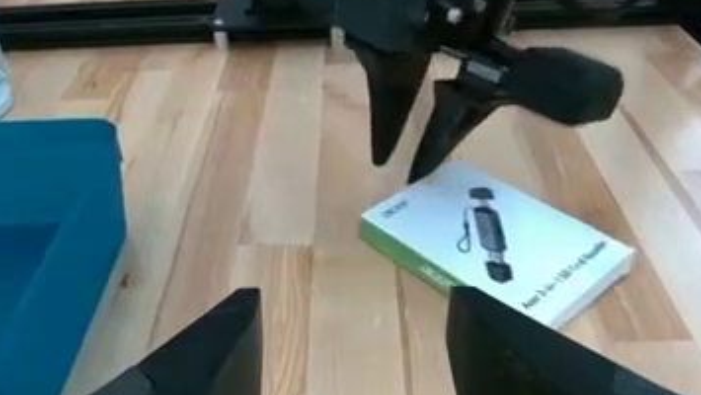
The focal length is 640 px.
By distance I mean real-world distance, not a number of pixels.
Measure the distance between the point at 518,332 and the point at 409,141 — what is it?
37.6 centimetres

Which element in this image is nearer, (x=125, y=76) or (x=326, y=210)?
(x=326, y=210)

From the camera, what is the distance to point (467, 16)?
1.089 feet

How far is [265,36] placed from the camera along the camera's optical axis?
60.0cm

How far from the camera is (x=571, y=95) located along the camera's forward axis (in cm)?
30.2

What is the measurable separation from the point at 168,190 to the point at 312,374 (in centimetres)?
17.9

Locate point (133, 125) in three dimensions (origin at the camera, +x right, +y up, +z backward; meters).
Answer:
(-0.167, 0.055, -0.481)

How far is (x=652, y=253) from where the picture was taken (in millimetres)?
355

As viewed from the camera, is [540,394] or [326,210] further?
[326,210]

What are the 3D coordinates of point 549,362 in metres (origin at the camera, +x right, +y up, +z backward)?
(0.023, -0.020, -0.077)

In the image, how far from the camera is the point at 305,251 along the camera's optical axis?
0.361 metres

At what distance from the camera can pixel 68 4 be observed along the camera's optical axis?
66.1cm

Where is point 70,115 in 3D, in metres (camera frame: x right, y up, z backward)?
(-0.225, 0.066, -0.498)

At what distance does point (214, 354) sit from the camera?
0.077 metres

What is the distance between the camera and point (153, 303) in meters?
0.328

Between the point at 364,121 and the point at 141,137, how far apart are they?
0.166m

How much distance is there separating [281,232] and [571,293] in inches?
6.33

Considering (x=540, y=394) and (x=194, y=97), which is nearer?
(x=540, y=394)

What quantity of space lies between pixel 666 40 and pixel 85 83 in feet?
1.686

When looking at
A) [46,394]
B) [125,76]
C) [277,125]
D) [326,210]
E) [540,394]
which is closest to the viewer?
[540,394]

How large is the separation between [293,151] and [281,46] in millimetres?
189

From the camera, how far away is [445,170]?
0.393 m

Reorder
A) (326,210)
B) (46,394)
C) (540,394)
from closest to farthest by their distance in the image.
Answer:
(540,394) → (46,394) → (326,210)
